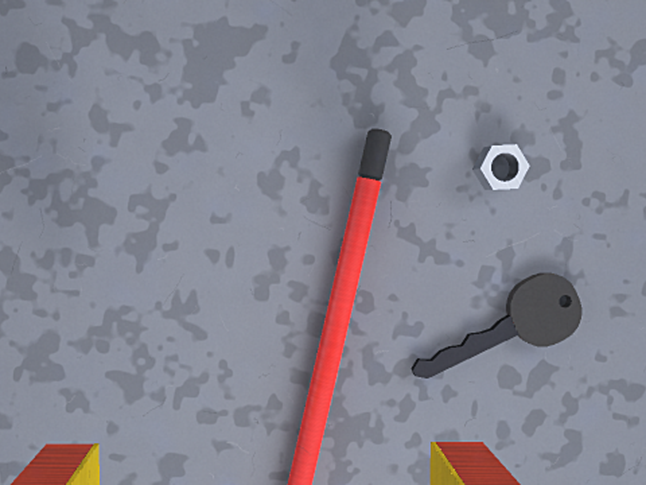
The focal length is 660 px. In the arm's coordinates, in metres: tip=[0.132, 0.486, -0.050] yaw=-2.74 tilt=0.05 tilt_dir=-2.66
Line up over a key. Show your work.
Key: at (521, 319)
Where the gripper would land: (257, 412)
Gap right in the picture ≈ 0.080 m
Gap up in the picture ≈ 0.028 m
Picture right, in the arm's axes = (cos(yaw), sin(yaw)) = (cos(-2.74), sin(-2.74)) = (-0.920, -0.391)
Picture up, in the arm's axes = (-sin(yaw), cos(yaw)) = (0.391, -0.920)
Move = gap right × picture right + gap up × picture up = 0.080 × (-0.920, -0.391) + 0.028 × (0.391, -0.920) = (-0.063, -0.057) m
Goal = tip + move = (0.132, 0.486) + (-0.063, -0.057) = (0.069, 0.429) m
Length of the move = √((-0.063)² + (-0.057)²) = 0.085 m
Lined up to begin with (within 0.02 m)? 0.085 ≥ 0.02, so no
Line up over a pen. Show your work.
Pen: at (339, 306)
Where the gripper would land: (257, 412)
Gap right in the picture ≈ 0.024 m
Gap up in the picture ≈ 0.033 m
Picture right, in the arm's axes = (cos(yaw), sin(yaw)) = (cos(-2.74), sin(-2.74)) = (-0.920, -0.391)
Picture up, in the arm's axes = (-sin(yaw), cos(yaw)) = (0.391, -0.920)
Move = gap right × picture right + gap up × picture up = 0.024 × (-0.920, -0.391) + 0.033 × (0.391, -0.920) = (-0.009, -0.040) m
Goal = tip + move = (0.132, 0.486) + (-0.009, -0.040) = (0.123, 0.446) m
Length of the move = √((-0.009)² + (-0.040)²) = 0.041 m
Lined up to begin with (within 0.02 m)? 0.041 ≥ 0.02, so no
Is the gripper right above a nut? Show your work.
Nut: at (514, 167)
Where the gripper would land: (257, 412)
Gap right in the picture ≈ 0.076 m
Gap up in the picture ≈ 0.074 m
Picture right, in the arm's axes = (cos(yaw), sin(yaw)) = (cos(-2.74), sin(-2.74)) = (-0.920, -0.391)
Picture up, in the arm's axes = (-sin(yaw), cos(yaw)) = (0.391, -0.920)
Move = gap right × picture right + gap up × picture up = 0.076 × (-0.920, -0.391) + 0.074 × (0.391, -0.920) = (-0.041, -0.098) m
Goal = tip + move = (0.132, 0.486) + (-0.041, -0.098) = (0.091, 0.388) m
Length of the move = √((-0.041)² + (-0.098)²) = 0.106 m
Lined up (within 0.02 m)? 0.106 ≥ 0.02, so no
